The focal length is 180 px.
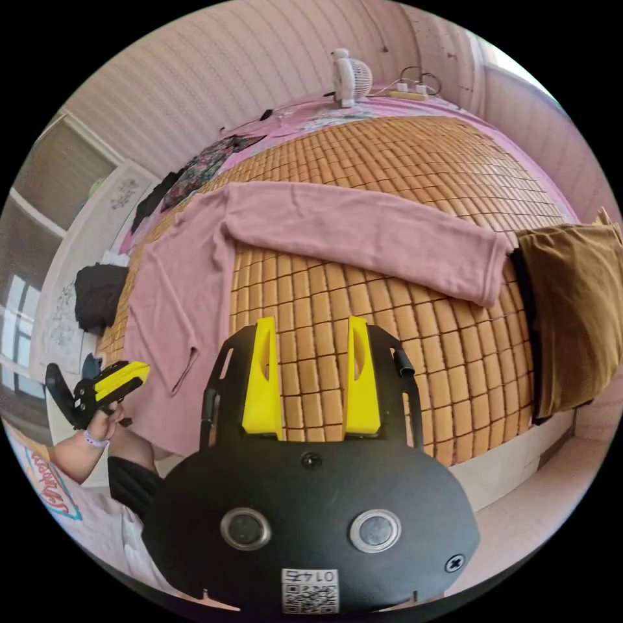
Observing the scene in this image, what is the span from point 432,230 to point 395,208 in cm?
7.0

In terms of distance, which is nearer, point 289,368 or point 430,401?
point 430,401

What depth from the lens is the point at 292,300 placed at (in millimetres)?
255

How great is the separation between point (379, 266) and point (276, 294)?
0.502 feet

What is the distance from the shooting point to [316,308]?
23.9 cm

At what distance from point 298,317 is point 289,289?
47 mm

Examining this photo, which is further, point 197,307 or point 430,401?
point 197,307

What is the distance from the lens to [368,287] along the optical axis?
0.225 meters

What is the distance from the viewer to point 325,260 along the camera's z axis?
257 millimetres

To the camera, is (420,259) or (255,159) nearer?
(420,259)

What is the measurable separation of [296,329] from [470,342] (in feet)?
0.726

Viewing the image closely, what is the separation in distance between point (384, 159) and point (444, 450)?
1.729ft

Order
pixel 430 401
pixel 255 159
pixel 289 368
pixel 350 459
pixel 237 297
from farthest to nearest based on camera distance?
1. pixel 255 159
2. pixel 237 297
3. pixel 289 368
4. pixel 430 401
5. pixel 350 459

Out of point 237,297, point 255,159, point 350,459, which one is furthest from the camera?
point 255,159

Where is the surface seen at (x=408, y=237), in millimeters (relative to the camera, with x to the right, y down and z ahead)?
(138, -114, 226)

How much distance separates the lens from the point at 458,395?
15.6 cm

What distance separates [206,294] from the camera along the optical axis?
0.329 m

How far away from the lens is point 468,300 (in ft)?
0.586

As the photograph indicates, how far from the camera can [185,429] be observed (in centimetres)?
25.2

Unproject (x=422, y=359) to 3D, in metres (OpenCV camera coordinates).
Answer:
(0.126, 0.049, 0.182)

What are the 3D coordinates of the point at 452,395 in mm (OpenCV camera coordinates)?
(159, 89, 158)

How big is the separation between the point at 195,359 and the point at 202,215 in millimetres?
433

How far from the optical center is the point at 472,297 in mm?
173
